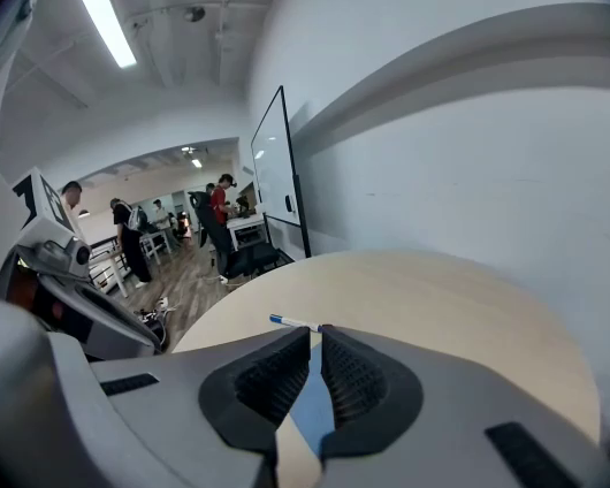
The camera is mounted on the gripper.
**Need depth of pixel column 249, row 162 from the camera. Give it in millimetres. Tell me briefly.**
The camera sees pixel column 249, row 162 at a depth of 2949 millimetres.

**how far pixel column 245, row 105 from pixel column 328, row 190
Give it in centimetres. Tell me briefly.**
The distance of pixel column 245, row 105 from pixel column 328, row 190 is about 288.8 centimetres.

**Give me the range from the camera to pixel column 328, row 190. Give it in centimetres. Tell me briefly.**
The camera is separated from pixel column 328, row 190 by 133.2 centimetres.

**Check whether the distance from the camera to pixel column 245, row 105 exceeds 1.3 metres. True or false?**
true

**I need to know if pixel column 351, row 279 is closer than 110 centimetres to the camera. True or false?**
true

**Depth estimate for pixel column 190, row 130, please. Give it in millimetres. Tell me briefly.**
The range from the camera to pixel column 190, row 130 is 2401 millimetres.

